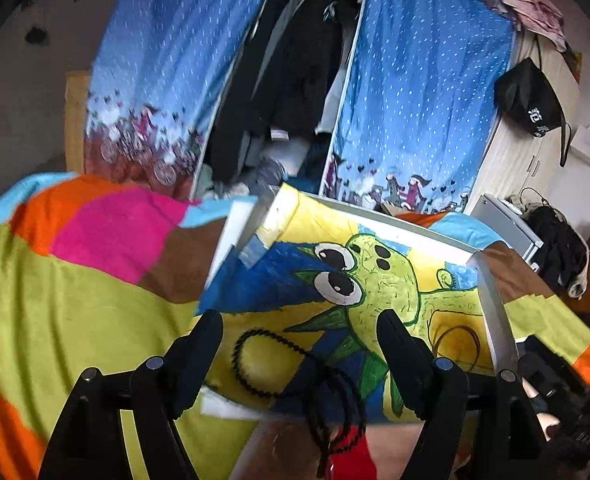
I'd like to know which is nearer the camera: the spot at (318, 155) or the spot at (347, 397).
The spot at (347, 397), by the look of it.

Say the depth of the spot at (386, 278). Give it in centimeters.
Around 28.2cm.

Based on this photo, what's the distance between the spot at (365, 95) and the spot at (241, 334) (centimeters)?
They're about 79.2cm apart.

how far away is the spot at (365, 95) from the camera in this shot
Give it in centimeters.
Roughly 68.8cm from the viewpoint.

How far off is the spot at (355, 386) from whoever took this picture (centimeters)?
I'd say 18.2cm.

